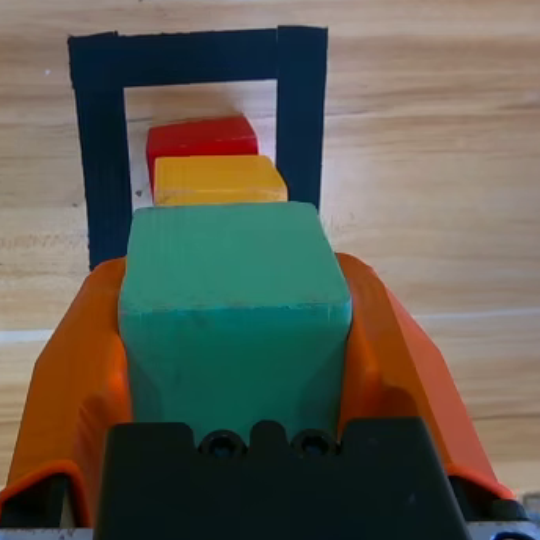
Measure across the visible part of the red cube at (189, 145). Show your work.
Real size ~ 4.4 cm
Opposite edges: (148, 159), (250, 125)
Size in pixels = sqrt((250 - 148)**2 + (159 - 125)**2) = 108 px
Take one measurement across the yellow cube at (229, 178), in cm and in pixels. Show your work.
Real size ~ 3.8 cm
Opposite edges: (155, 181), (280, 177)
Size in pixels = sqrt((280 - 155)**2 + (181 - 177)**2) = 125 px
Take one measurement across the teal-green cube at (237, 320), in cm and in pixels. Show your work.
Real size ~ 4.1 cm
Opposite edges: (119, 325), (350, 317)
Size in pixels = sqrt((350 - 119)**2 + (325 - 317)**2) = 231 px
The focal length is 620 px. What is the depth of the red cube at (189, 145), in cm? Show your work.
Distance from the camera = focal length * real size / size in pixels = 620 * 4.4 / 108 = 25.3 cm
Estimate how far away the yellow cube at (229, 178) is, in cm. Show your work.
Distance from the camera = focal length * real size / size in pixels = 620 * 3.8 / 125 = 18.8 cm
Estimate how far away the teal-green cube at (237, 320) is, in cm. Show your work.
Distance from the camera = focal length * real size / size in pixels = 620 * 4.1 / 231 = 11.0 cm
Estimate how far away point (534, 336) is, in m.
0.298
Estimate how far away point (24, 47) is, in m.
0.245
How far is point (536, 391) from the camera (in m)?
0.310
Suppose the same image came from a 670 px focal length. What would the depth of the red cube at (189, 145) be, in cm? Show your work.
Distance from the camera = focal length * real size / size in pixels = 670 * 4.4 / 108 = 27.3 cm
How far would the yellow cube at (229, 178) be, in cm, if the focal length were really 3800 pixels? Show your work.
Distance from the camera = focal length * real size / size in pixels = 3800 * 3.8 / 125 = 115.5 cm
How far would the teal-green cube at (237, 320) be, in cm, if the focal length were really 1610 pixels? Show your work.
Distance from the camera = focal length * real size / size in pixels = 1610 * 4.1 / 231 = 28.6 cm
